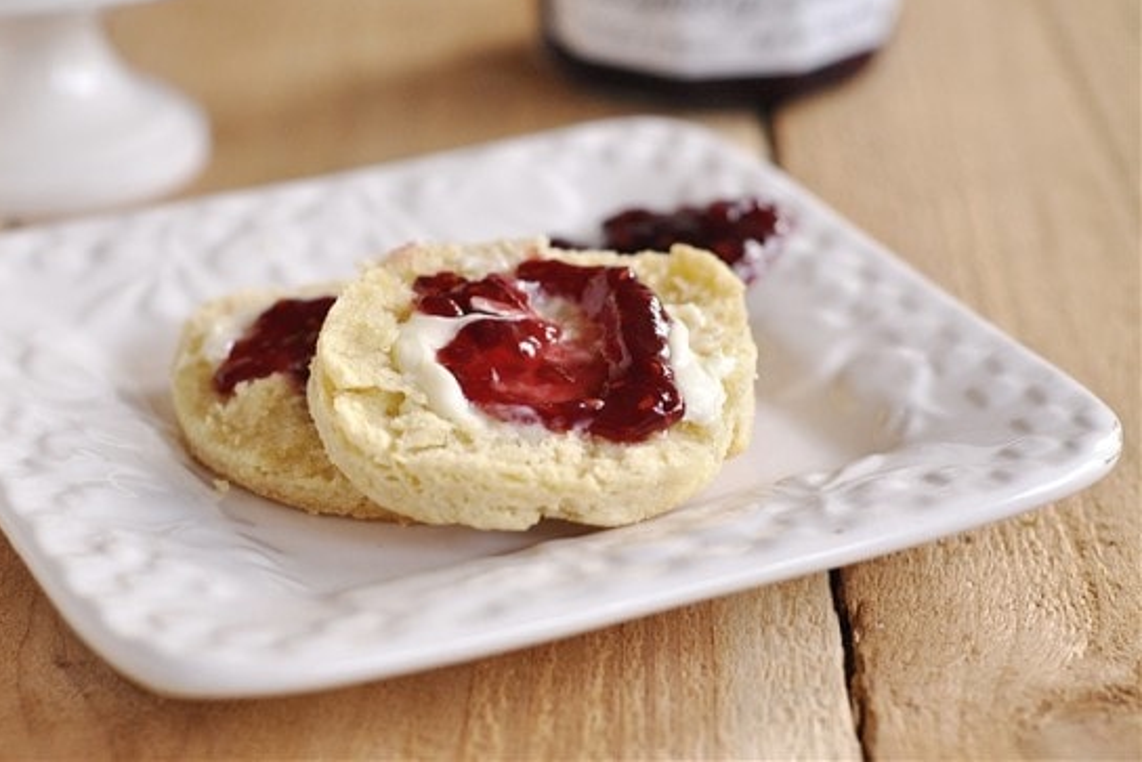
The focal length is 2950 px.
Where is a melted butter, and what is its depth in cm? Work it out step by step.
Pixel: (464, 414)
Edges: (393, 355), (725, 376)
Size in pixels = √((725 − 393)² + (376 − 355)²) = 333 px
Physical size ≈ 4.9 cm
Distance = focal length × physical size ÷ size in pixels = 2950 × 4.9 ÷ 333 = 43.4 cm
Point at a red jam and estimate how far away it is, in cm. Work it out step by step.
Pixel: (561, 347)
Edges: (416, 299), (677, 387)
Size in pixels = √((677 − 416)² + (387 − 299)²) = 275 px
Physical size ≈ 4.1 cm
Distance = focal length × physical size ÷ size in pixels = 2950 × 4.1 ÷ 275 = 44.0 cm
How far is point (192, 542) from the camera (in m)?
0.429
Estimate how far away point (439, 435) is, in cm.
42.2
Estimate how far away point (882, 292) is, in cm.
49.5
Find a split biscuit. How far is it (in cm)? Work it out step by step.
Pixel: (521, 454)
Edges: (311, 408), (752, 395)
Size in pixels = √((752 − 311)² + (408 − 395)²) = 441 px
Physical size ≈ 6.4 cm
Distance = focal length × physical size ÷ size in pixels = 2950 × 6.4 ÷ 441 = 42.8 cm
